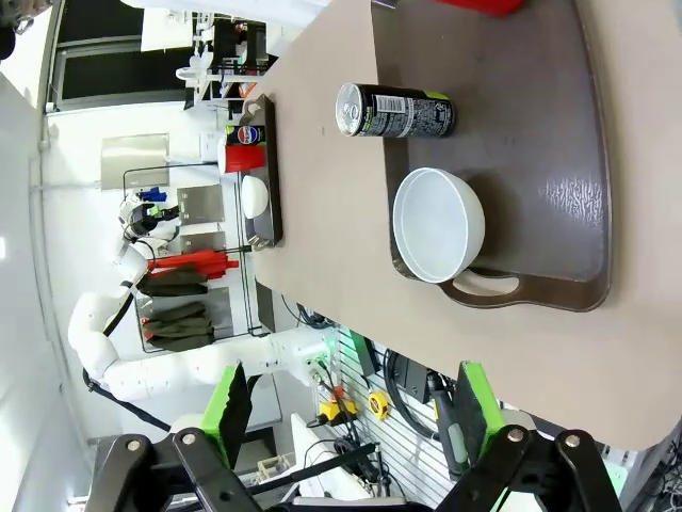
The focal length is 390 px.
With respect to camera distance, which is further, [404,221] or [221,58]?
[221,58]

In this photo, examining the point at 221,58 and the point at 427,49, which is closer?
the point at 427,49

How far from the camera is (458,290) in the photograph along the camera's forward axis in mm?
381

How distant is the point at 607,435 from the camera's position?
0.26 m

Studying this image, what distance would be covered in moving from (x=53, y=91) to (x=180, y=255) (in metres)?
2.57

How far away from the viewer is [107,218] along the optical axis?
146.12 inches

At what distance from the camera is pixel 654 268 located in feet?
0.73

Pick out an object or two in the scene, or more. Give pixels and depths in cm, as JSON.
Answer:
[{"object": "bowl", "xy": [438, 223], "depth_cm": 41.7}]

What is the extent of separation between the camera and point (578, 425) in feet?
0.95

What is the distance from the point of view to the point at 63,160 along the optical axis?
11.120ft

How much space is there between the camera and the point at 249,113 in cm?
102.2

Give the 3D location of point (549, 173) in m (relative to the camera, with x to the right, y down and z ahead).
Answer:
(0.173, -0.078, 0.294)

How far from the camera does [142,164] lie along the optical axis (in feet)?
12.56

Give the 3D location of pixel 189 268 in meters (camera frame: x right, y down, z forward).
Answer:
(-1.739, 0.042, 4.050)

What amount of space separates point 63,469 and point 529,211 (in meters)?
4.38

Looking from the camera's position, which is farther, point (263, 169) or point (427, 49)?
point (263, 169)

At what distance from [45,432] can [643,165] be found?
4.22 m

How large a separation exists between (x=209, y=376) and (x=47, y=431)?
3298mm
